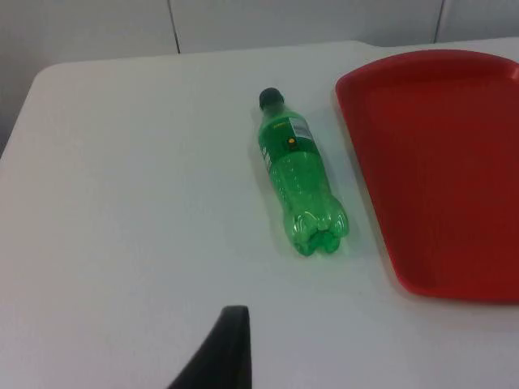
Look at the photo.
greater camera distance (the green bottle, the red tray) = red tray
the green bottle width estimate (m) = 0.056
